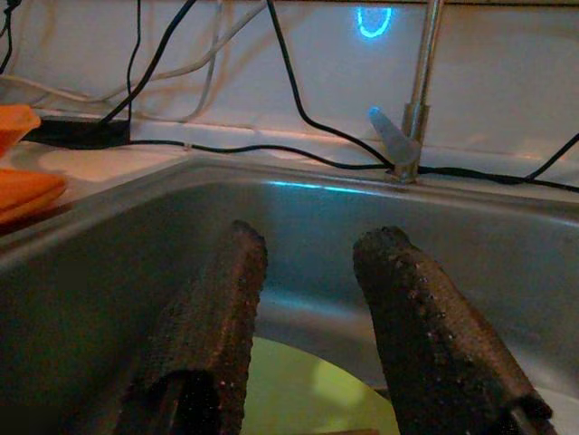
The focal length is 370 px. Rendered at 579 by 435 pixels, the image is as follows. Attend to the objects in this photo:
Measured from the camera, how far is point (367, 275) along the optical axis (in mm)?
94

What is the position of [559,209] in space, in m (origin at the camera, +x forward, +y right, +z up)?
(0.378, 0.285, 0.005)

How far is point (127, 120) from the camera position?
0.541 meters

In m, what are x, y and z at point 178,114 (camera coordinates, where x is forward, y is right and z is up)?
(0.537, -0.167, 0.148)

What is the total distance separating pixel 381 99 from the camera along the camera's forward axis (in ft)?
1.496

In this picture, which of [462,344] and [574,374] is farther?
[574,374]

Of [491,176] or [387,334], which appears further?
[491,176]

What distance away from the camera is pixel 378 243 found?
0.302ft

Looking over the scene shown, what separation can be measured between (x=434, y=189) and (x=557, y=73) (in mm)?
198

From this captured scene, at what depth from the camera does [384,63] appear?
440mm

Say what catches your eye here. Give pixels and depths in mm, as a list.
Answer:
- tap (414,101): 413 mm

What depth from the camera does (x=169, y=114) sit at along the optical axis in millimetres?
540

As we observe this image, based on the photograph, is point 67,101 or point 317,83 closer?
point 317,83

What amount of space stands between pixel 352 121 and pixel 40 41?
49.0 centimetres

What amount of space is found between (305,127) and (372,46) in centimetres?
13.0

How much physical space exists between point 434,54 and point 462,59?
0.056m

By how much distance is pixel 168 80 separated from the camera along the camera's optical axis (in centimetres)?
51.5

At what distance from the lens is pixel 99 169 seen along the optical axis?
41.6 cm
